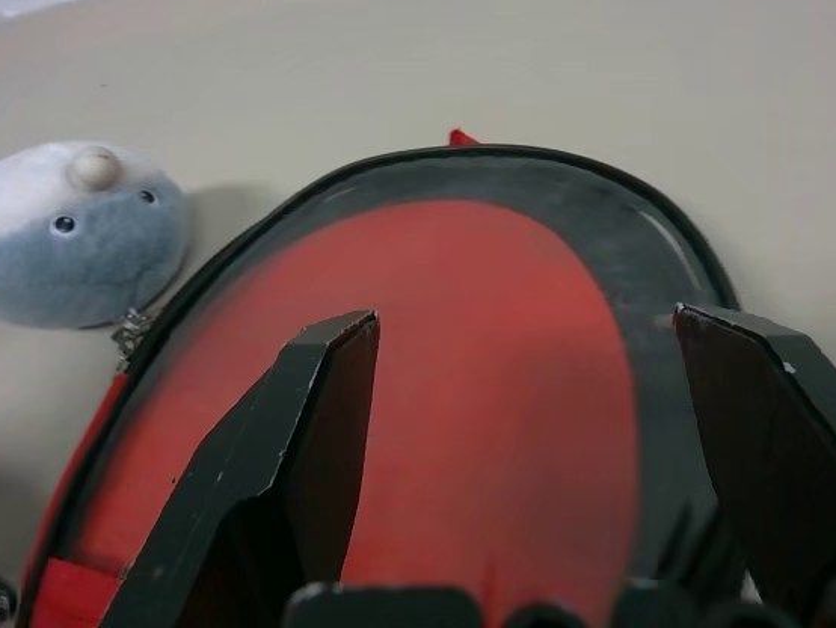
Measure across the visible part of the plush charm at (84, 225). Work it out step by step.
Real span ~ 7.5 cm
Opposite edges: (84, 142), (84, 326)
Apparent span = 326 - 142 = 184 px
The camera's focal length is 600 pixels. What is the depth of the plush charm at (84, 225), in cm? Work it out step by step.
Depth = focal length * real span / apparent span = 600 * 7.5 / 184 = 24.5 cm
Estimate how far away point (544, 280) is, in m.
0.183
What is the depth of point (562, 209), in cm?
19.9
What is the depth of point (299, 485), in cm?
6.5
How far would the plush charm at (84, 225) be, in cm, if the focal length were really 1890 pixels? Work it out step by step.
Depth = focal length * real span / apparent span = 1890 * 7.5 / 184 = 77.0 cm
